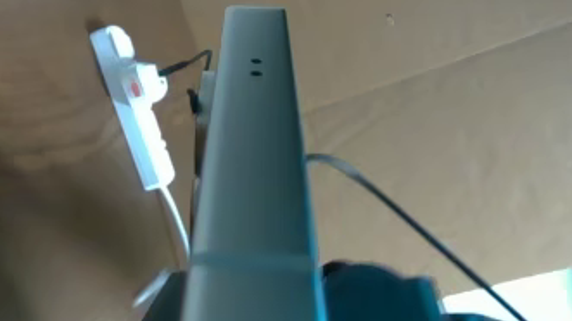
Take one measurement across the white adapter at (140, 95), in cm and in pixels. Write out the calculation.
Physical size ≈ 20.7 cm
Edges: (114, 25), (172, 179)
Apparent size = √((172 - 114)² + (179 - 25)²) = 165 px
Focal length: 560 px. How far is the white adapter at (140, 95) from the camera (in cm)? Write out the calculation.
Depth = focal length × physical size / apparent size = 560 × 20.7 / 165 = 70.3 cm
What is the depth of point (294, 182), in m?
0.09
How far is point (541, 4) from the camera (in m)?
0.93
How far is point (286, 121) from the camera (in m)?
0.10
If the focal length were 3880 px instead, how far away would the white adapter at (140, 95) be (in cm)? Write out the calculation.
Depth = focal length × physical size / apparent size = 3880 × 20.7 / 165 = 486.8 cm
